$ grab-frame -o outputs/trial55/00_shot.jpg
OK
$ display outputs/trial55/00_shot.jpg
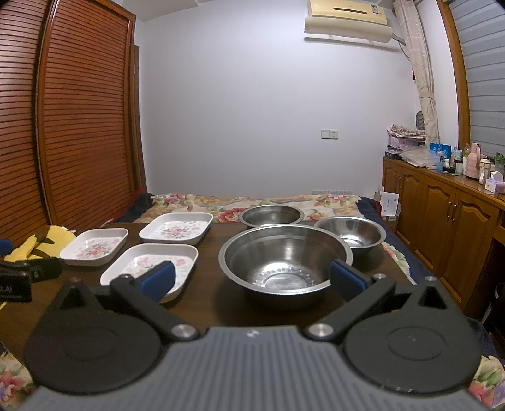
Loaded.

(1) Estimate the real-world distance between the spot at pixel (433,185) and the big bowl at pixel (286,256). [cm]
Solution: 142 cm
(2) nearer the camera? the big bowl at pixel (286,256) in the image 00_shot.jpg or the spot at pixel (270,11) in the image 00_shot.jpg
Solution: The big bowl at pixel (286,256) in the image 00_shot.jpg
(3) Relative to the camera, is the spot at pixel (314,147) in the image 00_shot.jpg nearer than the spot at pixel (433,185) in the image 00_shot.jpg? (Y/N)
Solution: N
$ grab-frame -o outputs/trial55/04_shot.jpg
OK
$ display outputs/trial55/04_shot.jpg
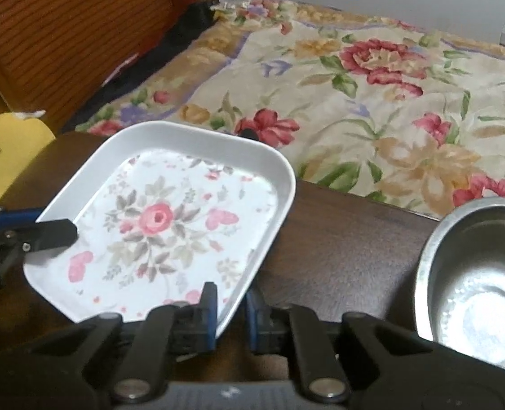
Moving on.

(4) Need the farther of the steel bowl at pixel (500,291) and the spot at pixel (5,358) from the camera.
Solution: The steel bowl at pixel (500,291)
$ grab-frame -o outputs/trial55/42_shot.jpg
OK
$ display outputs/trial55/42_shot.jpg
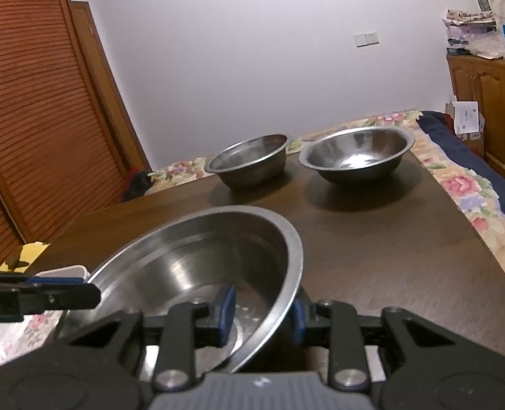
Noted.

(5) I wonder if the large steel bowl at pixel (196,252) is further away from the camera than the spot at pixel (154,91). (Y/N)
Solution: N
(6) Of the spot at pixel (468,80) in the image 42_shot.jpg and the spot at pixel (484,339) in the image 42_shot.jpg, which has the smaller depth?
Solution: The spot at pixel (484,339) in the image 42_shot.jpg
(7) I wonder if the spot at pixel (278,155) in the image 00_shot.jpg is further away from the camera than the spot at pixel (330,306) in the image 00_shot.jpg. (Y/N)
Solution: Y
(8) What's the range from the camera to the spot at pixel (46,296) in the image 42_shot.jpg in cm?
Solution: 15 cm
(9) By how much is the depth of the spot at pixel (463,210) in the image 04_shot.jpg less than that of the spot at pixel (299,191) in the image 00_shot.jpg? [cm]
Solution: 207 cm
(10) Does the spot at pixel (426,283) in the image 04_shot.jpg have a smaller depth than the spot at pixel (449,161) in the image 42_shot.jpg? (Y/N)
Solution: Y
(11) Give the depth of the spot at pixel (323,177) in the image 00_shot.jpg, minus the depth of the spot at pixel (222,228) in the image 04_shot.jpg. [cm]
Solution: 199 cm
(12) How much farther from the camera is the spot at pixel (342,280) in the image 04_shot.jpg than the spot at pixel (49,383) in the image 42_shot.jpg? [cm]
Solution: 14 cm
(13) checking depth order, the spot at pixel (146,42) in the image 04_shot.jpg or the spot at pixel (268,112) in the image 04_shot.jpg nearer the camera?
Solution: The spot at pixel (268,112) in the image 04_shot.jpg
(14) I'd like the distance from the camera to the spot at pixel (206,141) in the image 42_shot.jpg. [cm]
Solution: 230 cm
